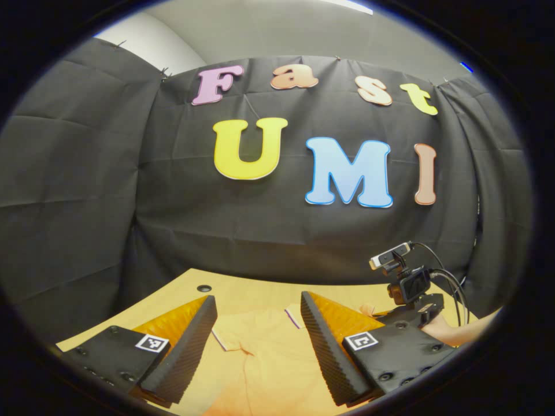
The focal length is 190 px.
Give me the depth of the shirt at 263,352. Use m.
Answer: 0.311 m
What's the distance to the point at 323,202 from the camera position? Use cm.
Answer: 72.3 cm
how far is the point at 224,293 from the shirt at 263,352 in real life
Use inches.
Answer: 12.9 in
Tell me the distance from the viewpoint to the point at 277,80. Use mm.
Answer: 763 mm
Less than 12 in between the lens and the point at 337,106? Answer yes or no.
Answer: no
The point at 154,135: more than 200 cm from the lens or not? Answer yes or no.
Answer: no
